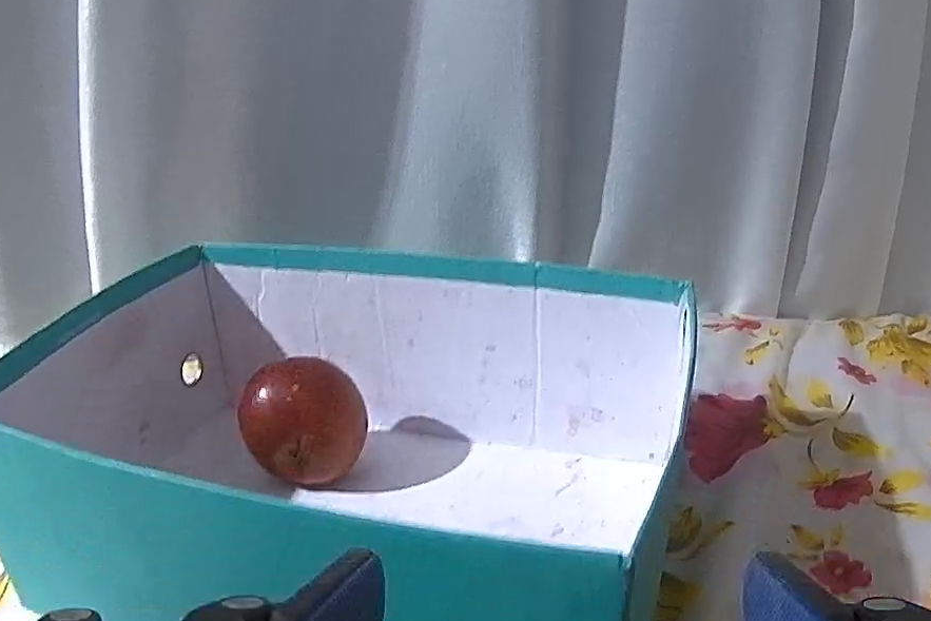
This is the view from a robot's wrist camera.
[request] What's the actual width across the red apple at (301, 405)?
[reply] 6.6 centimeters
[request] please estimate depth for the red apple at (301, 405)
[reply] 36.4 centimeters
